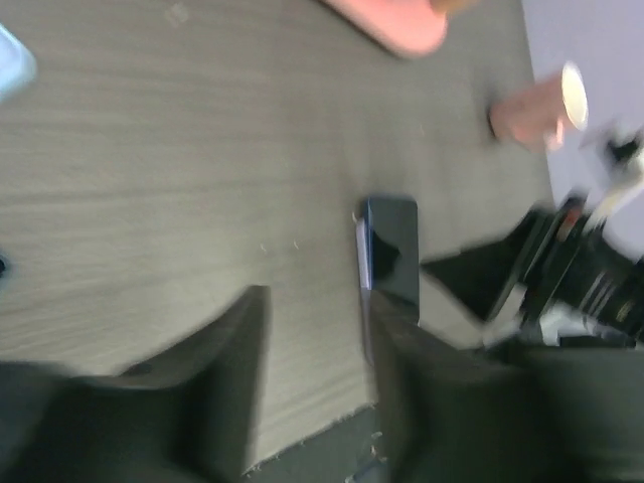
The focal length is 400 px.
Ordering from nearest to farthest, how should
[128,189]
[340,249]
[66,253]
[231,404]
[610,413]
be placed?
[610,413]
[231,404]
[66,253]
[128,189]
[340,249]

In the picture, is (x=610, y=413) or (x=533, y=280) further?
(x=533, y=280)

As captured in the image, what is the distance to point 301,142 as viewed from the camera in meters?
0.38

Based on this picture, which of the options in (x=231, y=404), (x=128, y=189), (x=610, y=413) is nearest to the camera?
(x=610, y=413)

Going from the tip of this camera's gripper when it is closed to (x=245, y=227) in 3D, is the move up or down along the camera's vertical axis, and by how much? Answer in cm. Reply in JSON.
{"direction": "up", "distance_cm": 3.2}

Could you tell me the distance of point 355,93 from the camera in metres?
0.43

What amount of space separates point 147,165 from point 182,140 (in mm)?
35

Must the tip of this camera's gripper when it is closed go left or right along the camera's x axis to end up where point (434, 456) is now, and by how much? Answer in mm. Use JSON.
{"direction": "right", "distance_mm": 21}

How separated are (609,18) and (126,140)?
78.8 cm

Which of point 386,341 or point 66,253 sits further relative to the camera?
point 66,253

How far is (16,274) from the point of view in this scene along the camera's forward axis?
9.32 inches

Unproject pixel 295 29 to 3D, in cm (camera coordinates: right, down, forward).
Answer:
(-2.7, -21.0, 38.4)

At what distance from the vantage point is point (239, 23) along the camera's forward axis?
34.7 centimetres

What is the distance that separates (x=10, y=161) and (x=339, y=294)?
0.902 ft

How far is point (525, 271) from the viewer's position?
0.28 meters

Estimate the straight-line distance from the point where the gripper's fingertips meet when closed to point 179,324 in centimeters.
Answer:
18.2

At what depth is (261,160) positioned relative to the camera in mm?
348

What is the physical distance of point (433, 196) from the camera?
494 mm

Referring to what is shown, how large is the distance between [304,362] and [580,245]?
237 mm

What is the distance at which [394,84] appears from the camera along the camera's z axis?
18.42 inches

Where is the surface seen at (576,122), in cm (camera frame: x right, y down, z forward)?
(34.4, -16.5, 53.1)

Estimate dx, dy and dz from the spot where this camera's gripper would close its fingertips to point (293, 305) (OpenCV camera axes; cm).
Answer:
(-2.3, 3.7, 20.6)

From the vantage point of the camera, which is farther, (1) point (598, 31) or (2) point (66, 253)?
(1) point (598, 31)

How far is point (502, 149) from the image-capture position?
614 millimetres

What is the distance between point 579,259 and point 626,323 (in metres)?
0.05

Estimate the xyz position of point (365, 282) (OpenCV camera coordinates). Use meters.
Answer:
(0.044, 0.039, 0.406)

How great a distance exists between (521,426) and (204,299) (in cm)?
29.3
